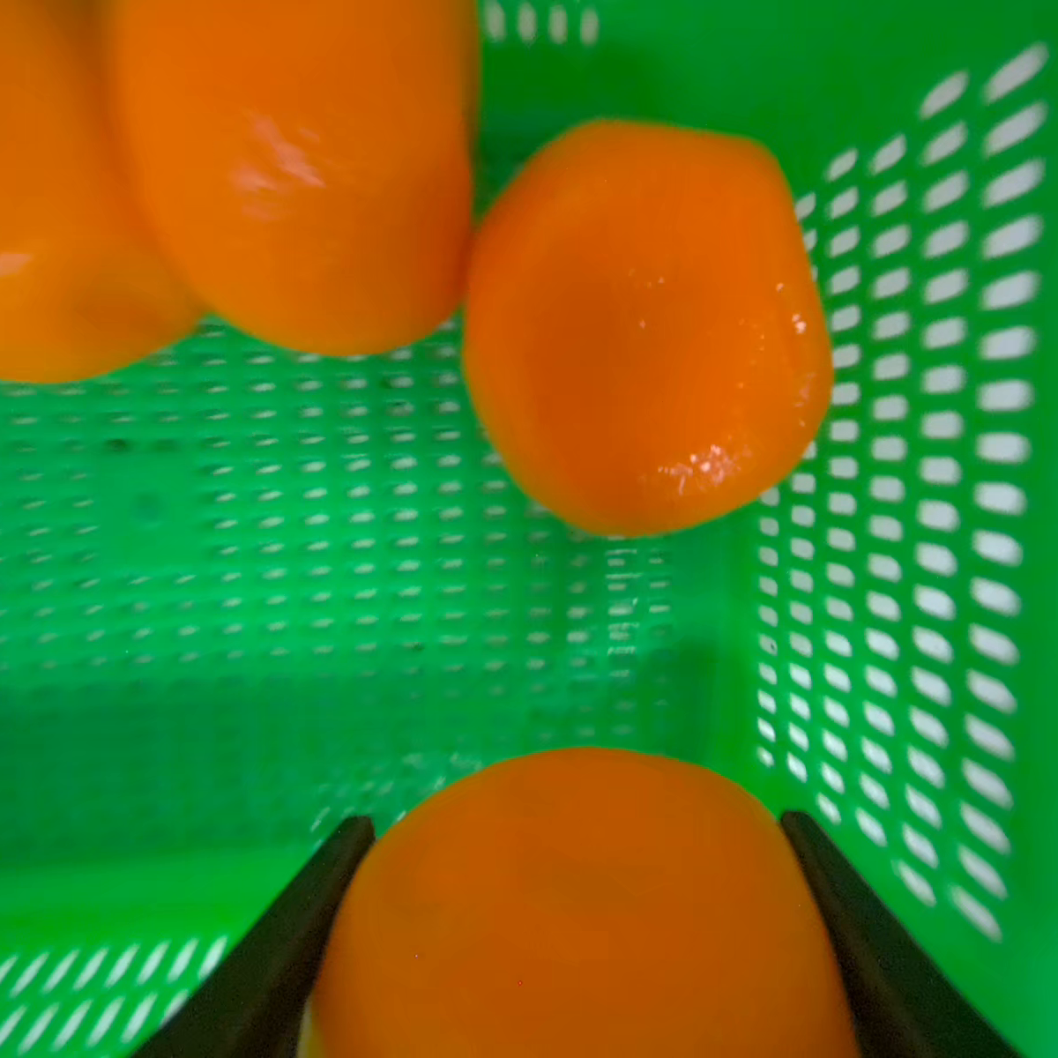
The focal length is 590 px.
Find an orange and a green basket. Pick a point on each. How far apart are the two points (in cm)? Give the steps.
Orange: at (649, 365), depth ≈ 9.9 cm
Green basket: at (202, 604), depth ≈ 15.8 cm
Difference across the image ≈ 12.0 cm
Depth difference = 15.8 − 9.9 = 5.9 cm
Total distance = √(difference across the image² + depth difference²) = √(12.0² + 5.9²) = 13.4 cm
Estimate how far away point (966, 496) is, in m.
0.106
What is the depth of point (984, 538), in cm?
10.3
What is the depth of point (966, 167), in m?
0.100
